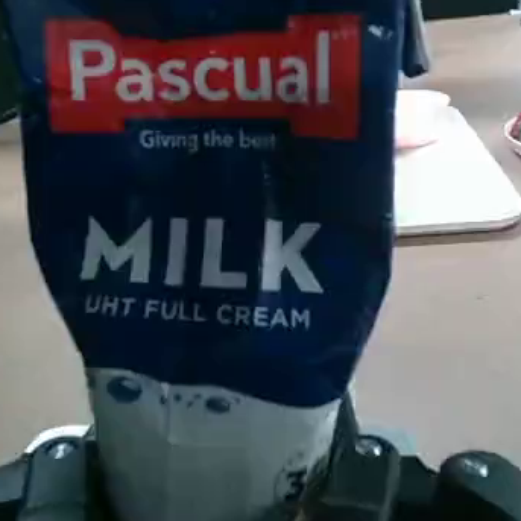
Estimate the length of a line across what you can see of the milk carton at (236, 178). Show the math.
Physical size ~ 5.4 cm
Edges: (26, 195), (394, 167)
Apparent size = sqrt((394 - 26)**2 + (195 - 167)**2) = 369 px
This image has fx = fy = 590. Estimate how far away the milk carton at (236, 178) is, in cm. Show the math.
Distance = focal length * physical size / apparent size = 590 * 5.4 / 369 = 8.6 cm
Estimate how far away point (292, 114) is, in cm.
8.3
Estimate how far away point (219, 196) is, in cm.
8.6
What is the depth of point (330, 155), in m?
0.083
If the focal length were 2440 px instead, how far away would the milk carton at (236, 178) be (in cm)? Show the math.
Distance = focal length * physical size / apparent size = 2440 * 5.4 / 369 = 35.7 cm
